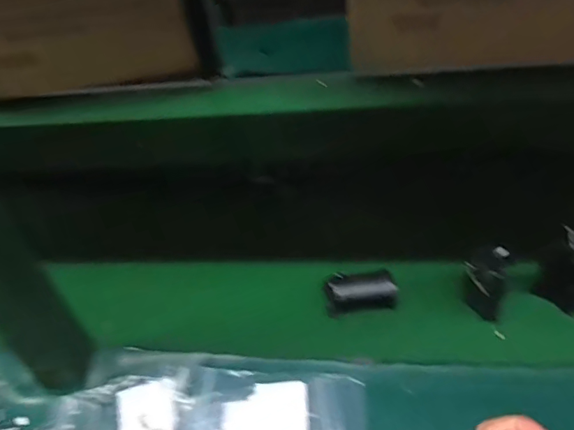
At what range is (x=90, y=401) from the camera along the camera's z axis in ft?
1.39

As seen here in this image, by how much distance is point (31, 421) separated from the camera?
41.7cm

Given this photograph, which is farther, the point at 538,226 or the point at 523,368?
the point at 538,226

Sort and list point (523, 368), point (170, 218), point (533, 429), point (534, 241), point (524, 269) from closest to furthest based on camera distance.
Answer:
point (533, 429) → point (523, 368) → point (524, 269) → point (534, 241) → point (170, 218)

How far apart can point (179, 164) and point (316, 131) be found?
258 millimetres

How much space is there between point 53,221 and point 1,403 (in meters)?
0.28

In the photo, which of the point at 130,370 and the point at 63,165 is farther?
the point at 63,165

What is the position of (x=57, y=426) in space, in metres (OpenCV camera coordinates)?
(-0.209, 0.192, 0.411)

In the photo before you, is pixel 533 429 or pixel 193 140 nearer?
pixel 533 429

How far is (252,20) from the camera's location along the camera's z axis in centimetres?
131.0

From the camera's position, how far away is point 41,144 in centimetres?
65.2

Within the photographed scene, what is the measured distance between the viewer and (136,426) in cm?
40.2

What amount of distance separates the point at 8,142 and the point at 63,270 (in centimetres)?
24.7

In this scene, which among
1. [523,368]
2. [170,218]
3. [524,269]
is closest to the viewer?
[523,368]

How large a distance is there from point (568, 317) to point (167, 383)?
0.40 metres

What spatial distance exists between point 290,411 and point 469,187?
49.2 centimetres

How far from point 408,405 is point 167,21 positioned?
73.5cm

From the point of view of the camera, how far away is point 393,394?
1.327 feet

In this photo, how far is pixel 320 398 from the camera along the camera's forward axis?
1.316ft

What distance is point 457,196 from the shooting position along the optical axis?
0.74 meters

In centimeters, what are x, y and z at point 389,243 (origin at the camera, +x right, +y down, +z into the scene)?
(17.8, 5.0, 78.2)

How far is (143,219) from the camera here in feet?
2.42

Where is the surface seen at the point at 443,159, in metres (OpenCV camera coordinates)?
(0.261, -0.092, 0.751)
